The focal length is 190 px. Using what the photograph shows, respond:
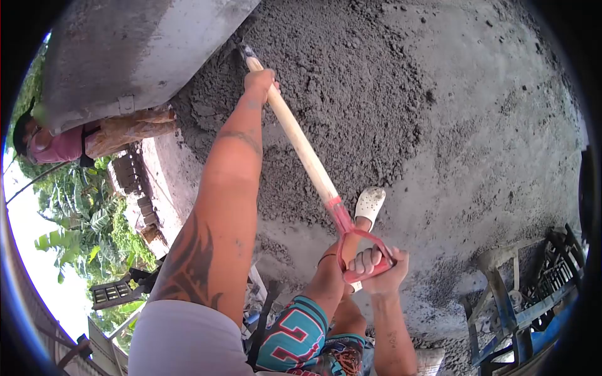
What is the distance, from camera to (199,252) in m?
0.158

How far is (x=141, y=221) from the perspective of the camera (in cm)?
230.7

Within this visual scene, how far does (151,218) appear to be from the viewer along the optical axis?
2327 mm

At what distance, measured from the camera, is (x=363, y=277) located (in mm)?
350

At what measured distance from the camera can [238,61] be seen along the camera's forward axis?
52.7cm

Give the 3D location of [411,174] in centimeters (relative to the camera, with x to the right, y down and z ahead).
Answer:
(55.6, -9.8, 83.7)

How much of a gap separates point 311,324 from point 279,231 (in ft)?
3.059

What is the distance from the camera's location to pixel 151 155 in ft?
6.162

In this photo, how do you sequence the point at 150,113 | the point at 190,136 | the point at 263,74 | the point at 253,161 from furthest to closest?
the point at 150,113, the point at 190,136, the point at 263,74, the point at 253,161

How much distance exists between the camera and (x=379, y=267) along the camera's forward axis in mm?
334

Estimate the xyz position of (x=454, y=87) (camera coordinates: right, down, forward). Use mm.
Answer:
(742, -511, 587)

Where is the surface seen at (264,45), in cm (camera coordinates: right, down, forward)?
(-11.4, -50.6, 50.5)

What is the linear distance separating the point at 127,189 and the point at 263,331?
2.901 metres

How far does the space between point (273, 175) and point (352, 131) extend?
393 millimetres

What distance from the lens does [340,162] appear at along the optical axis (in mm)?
779

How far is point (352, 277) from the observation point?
36.9 cm

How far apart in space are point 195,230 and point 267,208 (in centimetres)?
104.8

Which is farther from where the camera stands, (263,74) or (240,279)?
(263,74)

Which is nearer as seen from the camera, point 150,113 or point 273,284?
point 273,284

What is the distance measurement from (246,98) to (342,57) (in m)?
0.470

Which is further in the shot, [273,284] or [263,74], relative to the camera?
[273,284]

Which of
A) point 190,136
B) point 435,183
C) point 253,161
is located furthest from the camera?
point 435,183

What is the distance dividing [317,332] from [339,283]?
172 millimetres
